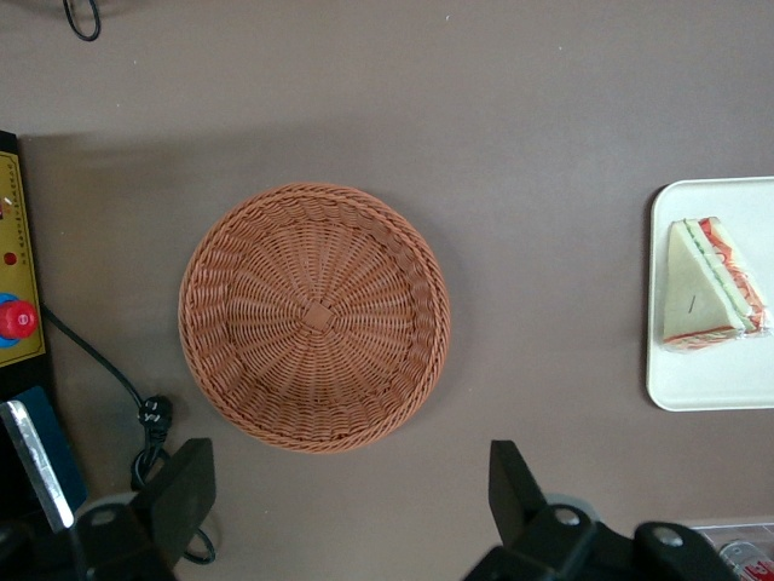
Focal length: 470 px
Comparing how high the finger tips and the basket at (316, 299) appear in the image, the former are lower.
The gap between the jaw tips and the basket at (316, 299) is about 38.4 cm.
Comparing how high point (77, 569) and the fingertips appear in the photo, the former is lower.
